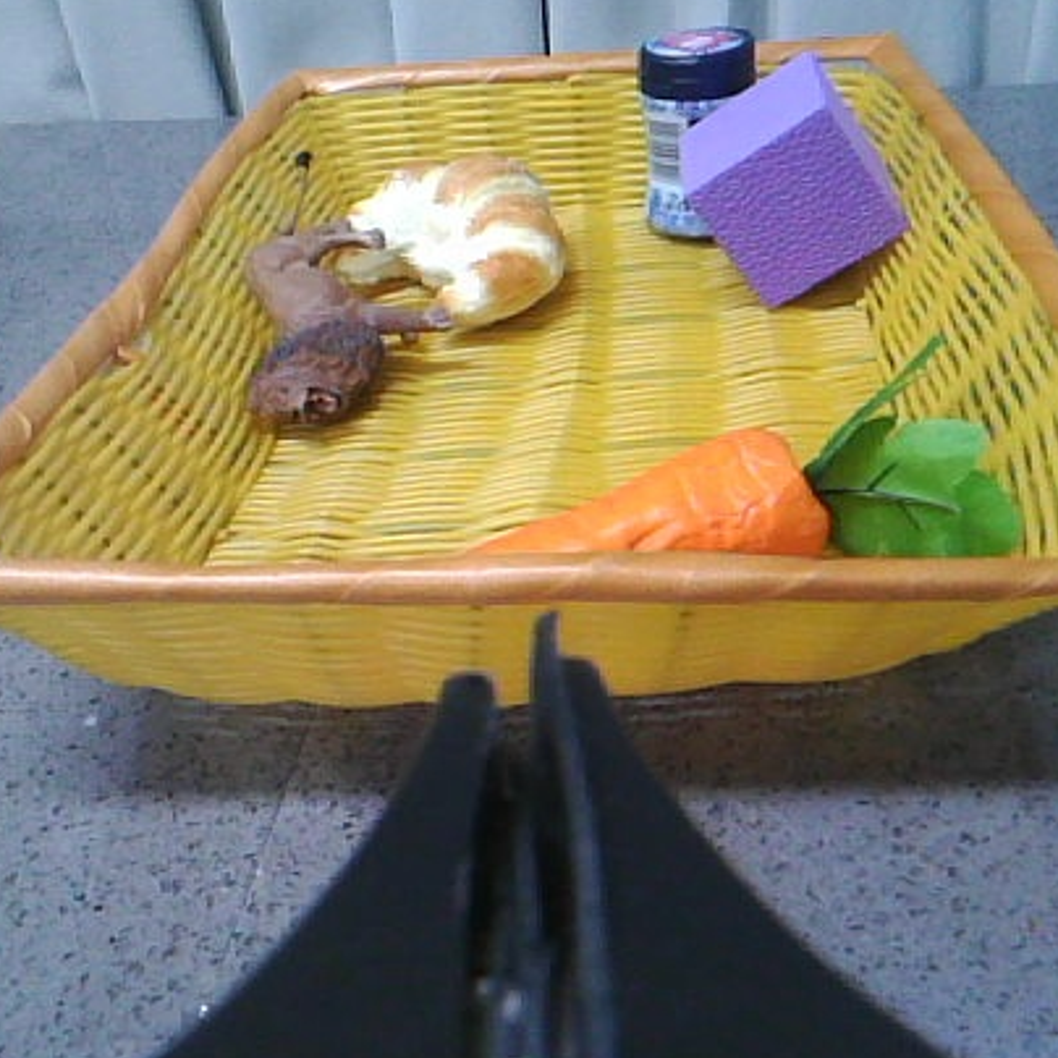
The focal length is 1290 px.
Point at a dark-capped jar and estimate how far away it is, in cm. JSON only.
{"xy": [687, 113], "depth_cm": 52.1}
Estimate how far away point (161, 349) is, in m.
0.423
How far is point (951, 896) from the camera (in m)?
0.286
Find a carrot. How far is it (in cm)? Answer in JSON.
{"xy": [679, 504], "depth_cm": 32.4}
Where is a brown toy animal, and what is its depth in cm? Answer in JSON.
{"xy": [312, 331], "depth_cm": 44.9}
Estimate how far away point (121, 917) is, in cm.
30.1
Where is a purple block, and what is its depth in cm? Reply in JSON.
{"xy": [792, 174], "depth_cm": 46.0}
